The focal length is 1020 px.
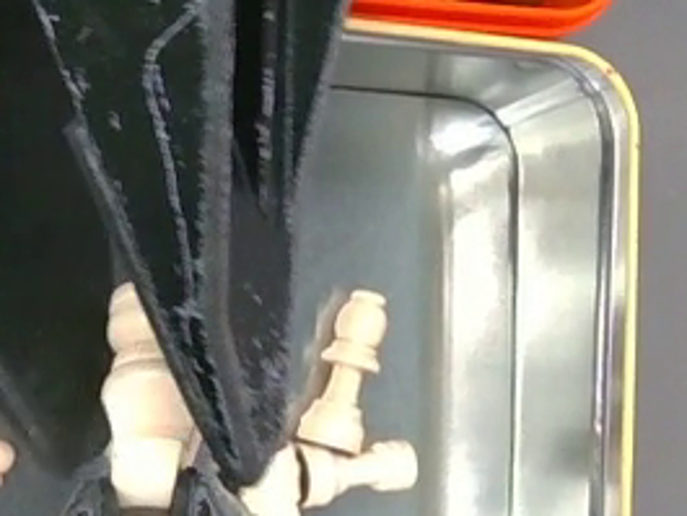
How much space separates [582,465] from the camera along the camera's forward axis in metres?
0.263

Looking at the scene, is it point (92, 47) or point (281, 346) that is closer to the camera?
point (92, 47)

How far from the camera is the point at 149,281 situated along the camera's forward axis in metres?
0.119

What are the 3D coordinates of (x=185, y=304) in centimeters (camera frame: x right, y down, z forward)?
(-1.9, 0.6, 12.0)

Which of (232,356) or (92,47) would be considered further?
(232,356)

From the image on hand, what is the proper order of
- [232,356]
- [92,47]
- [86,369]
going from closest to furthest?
[92,47] < [232,356] < [86,369]

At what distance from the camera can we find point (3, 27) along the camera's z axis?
14.5cm

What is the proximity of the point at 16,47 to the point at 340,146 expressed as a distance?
0.473ft

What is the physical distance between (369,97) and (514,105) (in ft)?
0.126

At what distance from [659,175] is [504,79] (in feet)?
0.262

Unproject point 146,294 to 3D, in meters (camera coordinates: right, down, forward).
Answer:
(-0.024, 0.004, 0.120)

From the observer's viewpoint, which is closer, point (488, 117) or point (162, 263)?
point (162, 263)

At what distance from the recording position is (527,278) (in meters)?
0.293

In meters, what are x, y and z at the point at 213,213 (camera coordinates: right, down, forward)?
(-0.015, -0.005, 0.115)

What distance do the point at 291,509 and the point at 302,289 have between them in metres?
0.059

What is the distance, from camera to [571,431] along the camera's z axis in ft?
0.877

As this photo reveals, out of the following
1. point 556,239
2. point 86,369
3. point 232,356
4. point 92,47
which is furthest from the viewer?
point 556,239

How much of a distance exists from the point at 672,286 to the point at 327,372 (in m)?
0.115

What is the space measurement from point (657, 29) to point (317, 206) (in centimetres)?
12.2

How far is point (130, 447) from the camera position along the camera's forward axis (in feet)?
0.452

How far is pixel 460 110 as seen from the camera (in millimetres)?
297

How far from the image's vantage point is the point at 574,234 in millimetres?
272

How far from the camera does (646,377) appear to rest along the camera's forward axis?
31.8 centimetres
